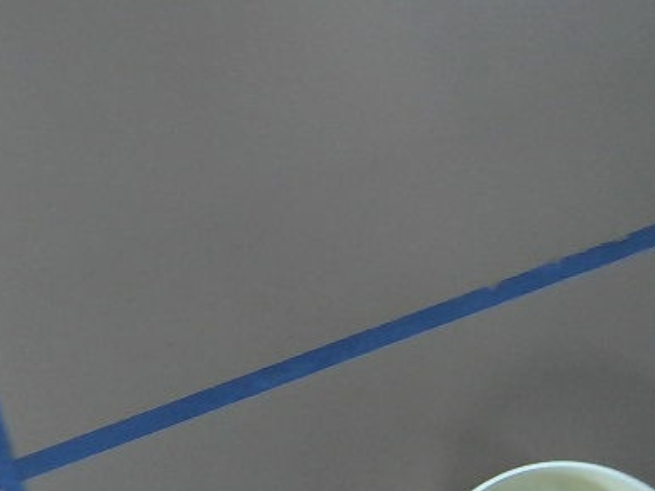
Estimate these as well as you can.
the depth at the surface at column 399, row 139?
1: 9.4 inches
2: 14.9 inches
2
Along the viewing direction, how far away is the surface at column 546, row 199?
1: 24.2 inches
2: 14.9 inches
2
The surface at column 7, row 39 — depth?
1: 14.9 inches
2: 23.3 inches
1
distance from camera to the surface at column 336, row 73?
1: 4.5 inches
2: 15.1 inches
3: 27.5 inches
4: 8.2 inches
2
